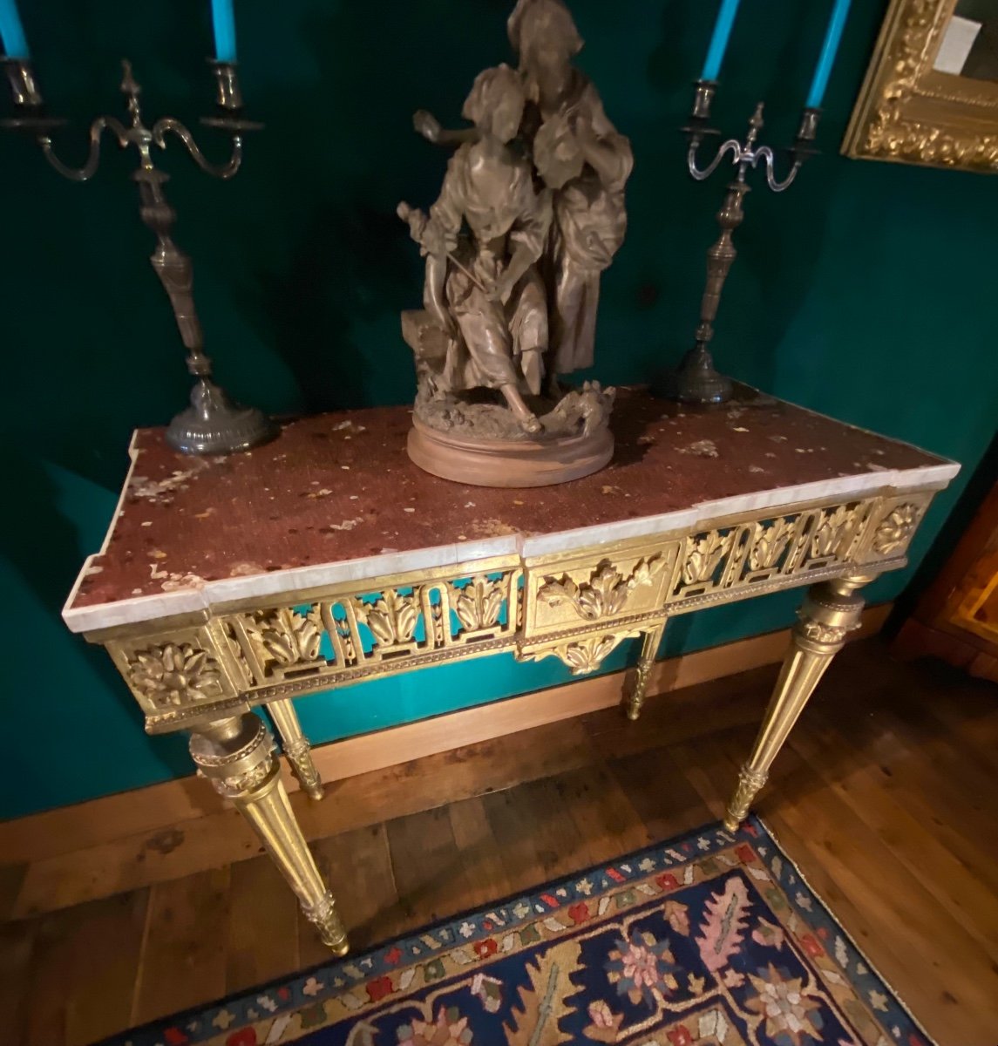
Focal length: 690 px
<question>How long is the silver candelabra at 728,218 in actual size in cm?</question>
<answer>46.0 centimeters</answer>
